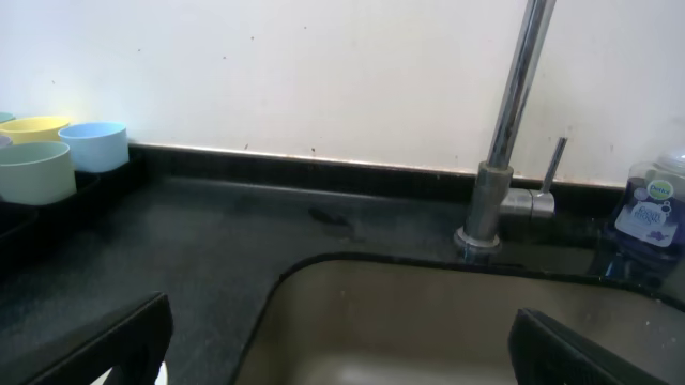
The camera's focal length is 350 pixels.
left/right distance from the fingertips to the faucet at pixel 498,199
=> Best guess: 16.7 cm right.
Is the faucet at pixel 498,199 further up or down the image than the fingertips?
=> The faucet at pixel 498,199 is further up in the image.
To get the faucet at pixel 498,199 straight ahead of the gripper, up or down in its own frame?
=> Move down.
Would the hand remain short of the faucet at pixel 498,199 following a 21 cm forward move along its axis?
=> Yep
